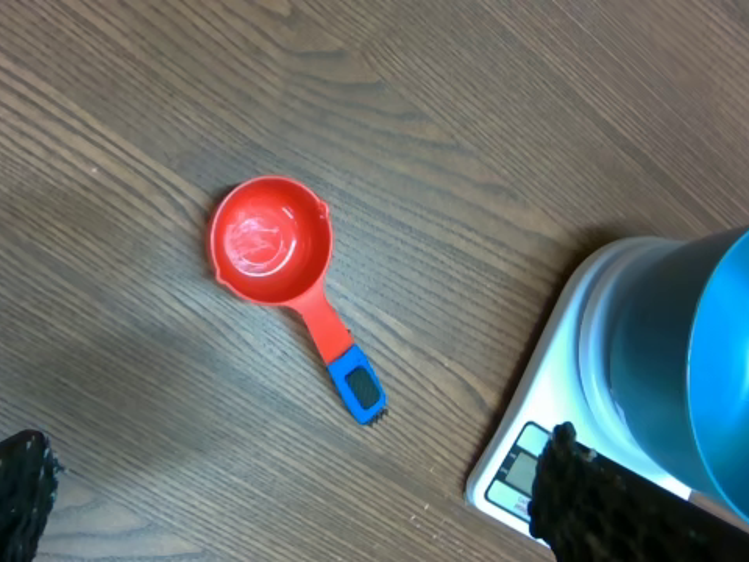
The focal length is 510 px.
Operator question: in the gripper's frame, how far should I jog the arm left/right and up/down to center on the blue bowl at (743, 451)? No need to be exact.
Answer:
The sideways and vertical offset from the gripper's axis to the blue bowl at (743, 451) is 28 cm right and 16 cm down.
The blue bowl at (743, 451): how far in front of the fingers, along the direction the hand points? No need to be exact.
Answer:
17 cm along the approach axis.
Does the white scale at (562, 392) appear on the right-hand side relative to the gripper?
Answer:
Yes
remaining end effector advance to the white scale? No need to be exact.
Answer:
Estimated 18 cm.
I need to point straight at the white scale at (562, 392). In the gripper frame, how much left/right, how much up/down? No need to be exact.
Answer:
It's 16 cm right and 13 cm down in the gripper's frame.
